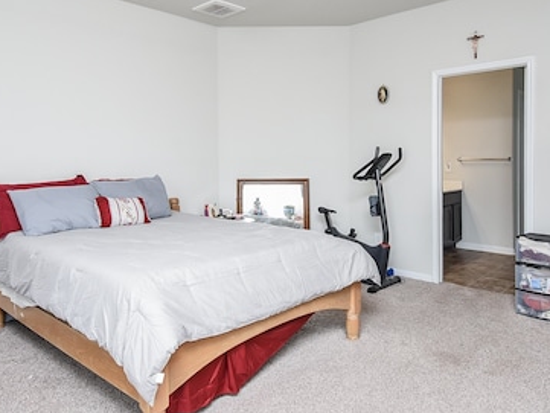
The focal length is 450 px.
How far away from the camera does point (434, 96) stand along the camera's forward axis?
4.08 metres

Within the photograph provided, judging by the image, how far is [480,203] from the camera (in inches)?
219

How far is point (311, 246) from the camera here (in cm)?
268

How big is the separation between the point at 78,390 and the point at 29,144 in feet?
6.23

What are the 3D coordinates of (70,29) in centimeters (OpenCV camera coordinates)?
(-165, -143, 346)

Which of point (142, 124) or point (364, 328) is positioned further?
point (142, 124)

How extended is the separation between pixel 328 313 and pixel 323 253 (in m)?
0.93

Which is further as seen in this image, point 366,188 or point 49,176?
point 366,188

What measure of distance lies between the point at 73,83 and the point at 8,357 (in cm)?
206

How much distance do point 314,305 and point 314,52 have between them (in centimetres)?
294

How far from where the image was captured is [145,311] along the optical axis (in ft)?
6.00

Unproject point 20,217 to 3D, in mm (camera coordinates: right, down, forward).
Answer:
(-1660, 61, 2900)

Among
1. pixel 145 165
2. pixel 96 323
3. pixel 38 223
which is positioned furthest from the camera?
pixel 145 165

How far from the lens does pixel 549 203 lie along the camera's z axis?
3541 mm

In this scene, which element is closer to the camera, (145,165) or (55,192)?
(55,192)

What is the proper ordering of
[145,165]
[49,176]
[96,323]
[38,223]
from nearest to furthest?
[96,323]
[38,223]
[49,176]
[145,165]

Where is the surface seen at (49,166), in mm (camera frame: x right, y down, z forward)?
(-1762, -318, 3440)

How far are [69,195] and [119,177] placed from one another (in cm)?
79

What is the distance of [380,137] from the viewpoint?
4479mm

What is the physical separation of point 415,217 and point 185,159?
7.65ft

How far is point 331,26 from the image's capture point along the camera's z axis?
458 centimetres

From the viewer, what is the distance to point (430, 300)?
3.75 metres

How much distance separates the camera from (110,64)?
3748 millimetres
